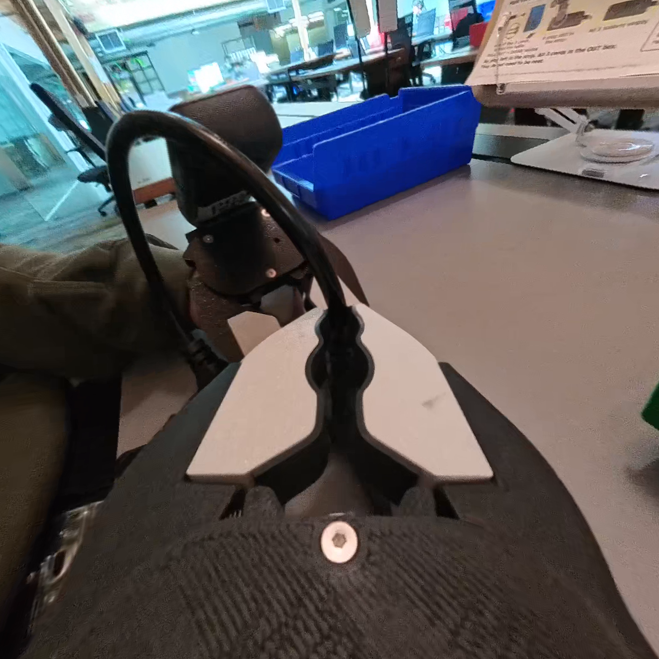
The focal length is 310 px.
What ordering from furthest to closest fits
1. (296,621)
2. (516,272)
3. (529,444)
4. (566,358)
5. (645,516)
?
(516,272) > (566,358) > (645,516) > (529,444) > (296,621)

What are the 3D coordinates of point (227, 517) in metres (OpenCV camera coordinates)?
(-0.019, 0.036, 0.059)

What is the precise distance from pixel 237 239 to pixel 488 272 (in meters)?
0.227

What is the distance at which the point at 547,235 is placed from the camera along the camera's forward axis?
30.7 centimetres

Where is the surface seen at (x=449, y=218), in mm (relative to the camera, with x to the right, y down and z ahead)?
(152, -141, 380)

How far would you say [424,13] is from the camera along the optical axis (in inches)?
157.24

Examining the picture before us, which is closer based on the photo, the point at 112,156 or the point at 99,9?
the point at 112,156

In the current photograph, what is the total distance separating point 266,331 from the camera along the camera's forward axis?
0.183 m

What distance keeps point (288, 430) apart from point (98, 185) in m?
6.252

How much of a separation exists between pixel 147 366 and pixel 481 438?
1.008ft

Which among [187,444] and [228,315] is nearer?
[187,444]

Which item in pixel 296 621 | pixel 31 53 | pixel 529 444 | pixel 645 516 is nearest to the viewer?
pixel 296 621

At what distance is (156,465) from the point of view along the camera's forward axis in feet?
0.220

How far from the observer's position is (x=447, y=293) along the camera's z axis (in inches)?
10.89

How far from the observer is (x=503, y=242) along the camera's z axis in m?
0.315

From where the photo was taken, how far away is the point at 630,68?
275 mm

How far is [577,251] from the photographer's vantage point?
0.277 metres

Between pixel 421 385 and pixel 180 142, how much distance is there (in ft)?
0.352

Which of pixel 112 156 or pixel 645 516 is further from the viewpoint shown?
pixel 645 516

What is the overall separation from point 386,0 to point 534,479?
3631mm

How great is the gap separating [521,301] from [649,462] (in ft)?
0.442

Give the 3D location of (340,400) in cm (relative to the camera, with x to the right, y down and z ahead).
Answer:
(0.6, 3.8, 16.6)

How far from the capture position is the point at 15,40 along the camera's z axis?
14.853 ft
